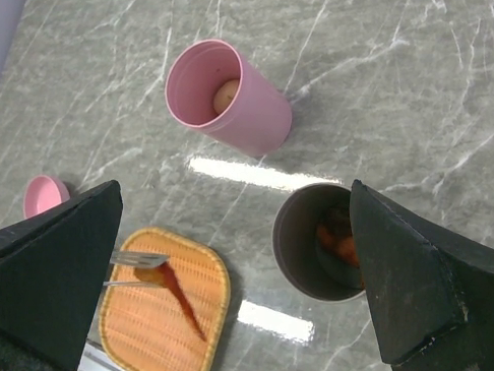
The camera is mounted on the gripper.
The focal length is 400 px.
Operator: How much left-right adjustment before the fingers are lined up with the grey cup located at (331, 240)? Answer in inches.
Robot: right: 4.1
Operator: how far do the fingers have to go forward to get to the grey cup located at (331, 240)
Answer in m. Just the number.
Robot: 0.135
